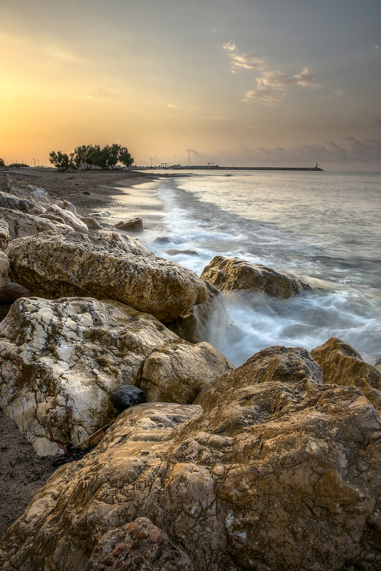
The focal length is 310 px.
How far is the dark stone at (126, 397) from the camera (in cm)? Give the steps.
Edge pixels: (112, 403), (143, 391)
Physical span: about 28.7 cm
Apparent span = sqrt((143 - 112)^2 + (403 - 391)^2) = 33 px
Distance from the camera = focal length * physical span / apparent span = 310 * 28.7 / 33 = 269.6 cm
